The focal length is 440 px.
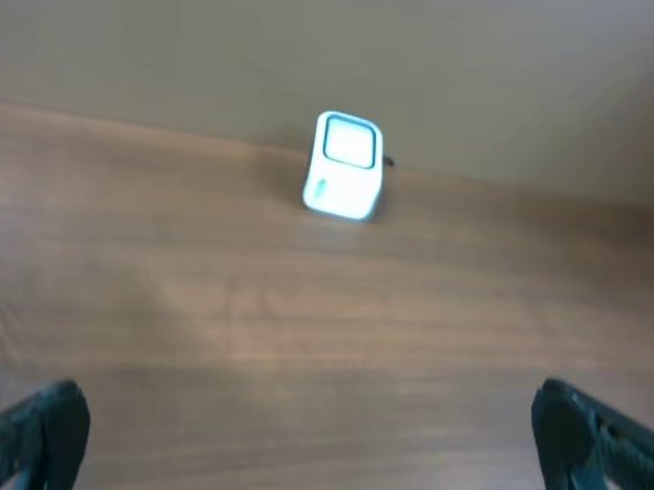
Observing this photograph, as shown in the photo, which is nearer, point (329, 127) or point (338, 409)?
point (338, 409)

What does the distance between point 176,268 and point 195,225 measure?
71mm

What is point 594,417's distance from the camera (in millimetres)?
76

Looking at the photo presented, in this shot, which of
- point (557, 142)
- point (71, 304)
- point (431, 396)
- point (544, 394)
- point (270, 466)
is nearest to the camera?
point (544, 394)

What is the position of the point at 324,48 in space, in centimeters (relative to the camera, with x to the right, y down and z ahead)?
(-0.3, -25.8, 57.9)

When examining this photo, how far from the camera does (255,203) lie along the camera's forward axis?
1.774 ft

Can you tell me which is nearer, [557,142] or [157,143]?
[157,143]

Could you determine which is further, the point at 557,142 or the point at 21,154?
the point at 557,142

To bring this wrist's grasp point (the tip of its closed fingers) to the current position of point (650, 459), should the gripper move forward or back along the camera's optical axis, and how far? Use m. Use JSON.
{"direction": "back", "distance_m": 0.032}

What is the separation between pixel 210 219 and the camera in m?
0.49

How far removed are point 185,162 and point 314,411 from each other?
362 mm

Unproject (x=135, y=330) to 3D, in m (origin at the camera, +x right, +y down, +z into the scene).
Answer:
(-0.157, 0.070, 0.358)

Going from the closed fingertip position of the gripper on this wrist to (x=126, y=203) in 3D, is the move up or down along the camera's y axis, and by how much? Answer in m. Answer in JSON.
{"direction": "up", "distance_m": 0.079}

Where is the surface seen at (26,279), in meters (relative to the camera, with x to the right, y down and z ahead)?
(-0.253, 0.029, 0.362)

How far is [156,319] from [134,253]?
84mm

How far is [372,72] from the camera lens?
61.7cm

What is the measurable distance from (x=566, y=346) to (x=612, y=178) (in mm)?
511

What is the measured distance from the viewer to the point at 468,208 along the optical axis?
27.29 inches

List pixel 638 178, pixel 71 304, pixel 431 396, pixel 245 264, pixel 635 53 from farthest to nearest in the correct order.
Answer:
pixel 638 178, pixel 635 53, pixel 245 264, pixel 431 396, pixel 71 304

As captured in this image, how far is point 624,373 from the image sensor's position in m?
0.50

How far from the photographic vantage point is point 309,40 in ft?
1.86

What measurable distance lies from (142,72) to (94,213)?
215 mm

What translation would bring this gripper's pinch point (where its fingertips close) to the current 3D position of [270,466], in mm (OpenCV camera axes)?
(-36, 122, 213)

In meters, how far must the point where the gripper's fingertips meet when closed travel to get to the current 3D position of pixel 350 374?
0.31

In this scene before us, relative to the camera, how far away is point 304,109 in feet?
2.08

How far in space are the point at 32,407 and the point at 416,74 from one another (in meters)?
0.64

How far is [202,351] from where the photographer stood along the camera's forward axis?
0.36m
